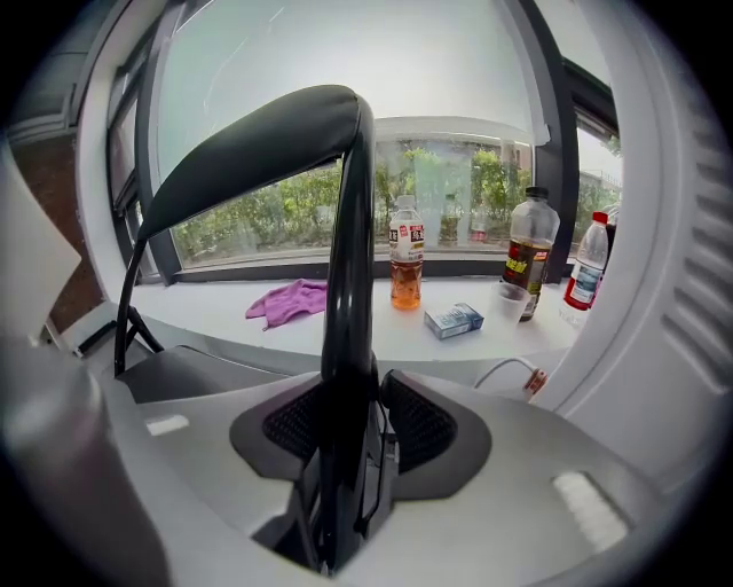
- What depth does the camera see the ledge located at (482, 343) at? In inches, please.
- 8.9 inches
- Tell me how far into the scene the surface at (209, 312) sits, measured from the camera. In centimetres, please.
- 37.7 centimetres
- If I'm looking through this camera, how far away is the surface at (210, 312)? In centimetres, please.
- 37.6 centimetres
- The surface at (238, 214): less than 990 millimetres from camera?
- yep
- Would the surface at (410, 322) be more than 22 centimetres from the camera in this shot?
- yep
